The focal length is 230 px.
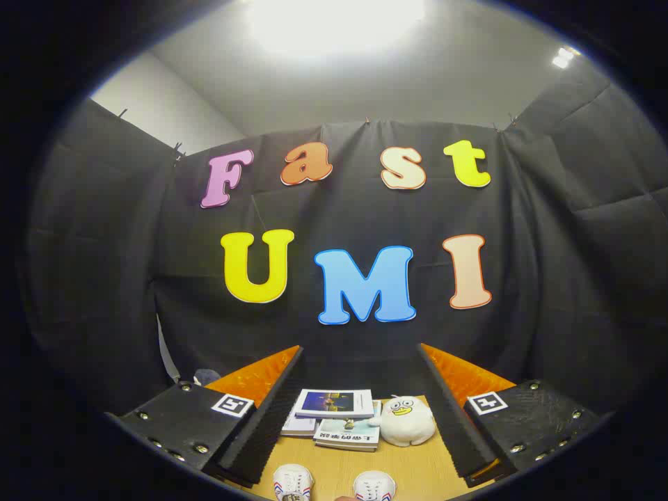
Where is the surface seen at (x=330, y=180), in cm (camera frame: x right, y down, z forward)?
(-1.8, -31.2, 85.3)

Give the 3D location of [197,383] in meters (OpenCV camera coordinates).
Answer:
(-0.463, 0.476, 0.518)

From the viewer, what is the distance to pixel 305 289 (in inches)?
32.94

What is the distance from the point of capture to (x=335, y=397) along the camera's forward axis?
0.595 meters

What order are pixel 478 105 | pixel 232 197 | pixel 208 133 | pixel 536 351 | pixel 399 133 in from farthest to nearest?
pixel 208 133 > pixel 478 105 > pixel 232 197 > pixel 399 133 > pixel 536 351

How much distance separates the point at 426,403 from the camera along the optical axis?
0.426 metres

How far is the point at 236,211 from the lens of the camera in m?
0.952

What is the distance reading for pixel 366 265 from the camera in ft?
2.574

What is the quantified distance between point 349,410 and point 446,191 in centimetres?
89.7

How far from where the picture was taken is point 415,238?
2.452 feet

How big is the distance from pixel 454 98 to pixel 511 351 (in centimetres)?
224.9

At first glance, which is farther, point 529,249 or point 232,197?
point 232,197

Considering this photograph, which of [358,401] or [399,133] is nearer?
[358,401]

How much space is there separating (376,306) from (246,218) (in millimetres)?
677

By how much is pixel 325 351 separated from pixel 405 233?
58.4cm

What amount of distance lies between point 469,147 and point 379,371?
3.518 ft

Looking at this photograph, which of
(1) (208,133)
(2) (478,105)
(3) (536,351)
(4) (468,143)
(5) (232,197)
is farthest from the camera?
(1) (208,133)

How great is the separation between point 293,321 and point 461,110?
7.696 ft

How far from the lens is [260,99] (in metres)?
1.844

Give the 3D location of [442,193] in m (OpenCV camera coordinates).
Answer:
(0.386, -0.241, 0.735)

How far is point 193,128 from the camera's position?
5.362 ft

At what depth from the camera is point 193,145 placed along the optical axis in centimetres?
166.2

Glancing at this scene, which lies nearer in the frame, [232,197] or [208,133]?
[232,197]
